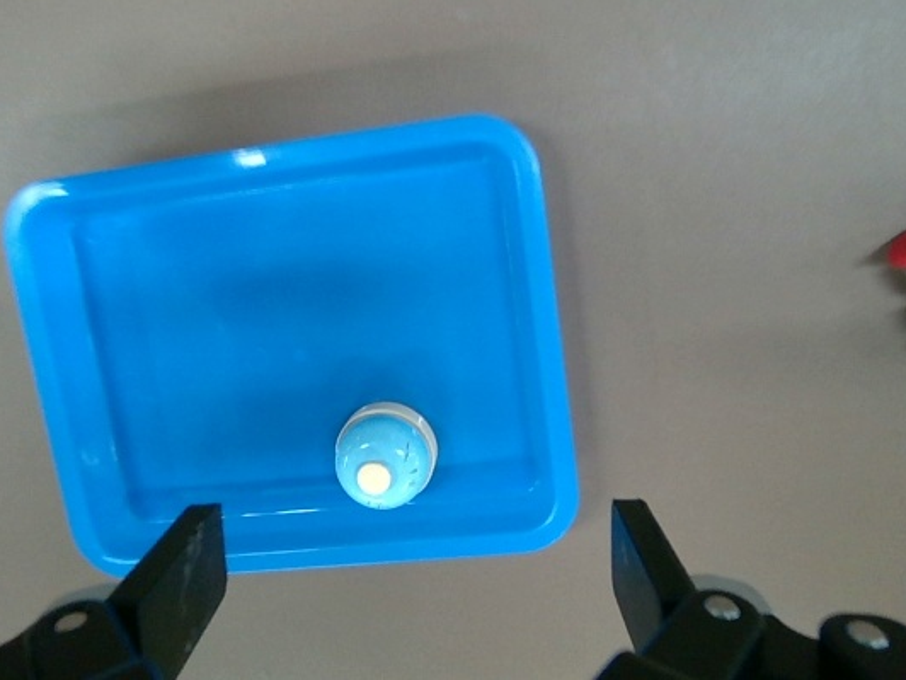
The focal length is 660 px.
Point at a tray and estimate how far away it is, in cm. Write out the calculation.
Position in the image: (167, 305)
Opposite edges: (39, 394), (559, 326)
Size in the image = √((559 - 39)² + (394 - 326)²) = 524 px
Actual size ≈ 31.9 cm
Depth = focal length · actual size / size in the image = 660 · 31.9 / 524 = 40.2 cm
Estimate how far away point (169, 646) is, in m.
0.121
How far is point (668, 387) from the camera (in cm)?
40.4
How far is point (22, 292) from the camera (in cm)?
39.2
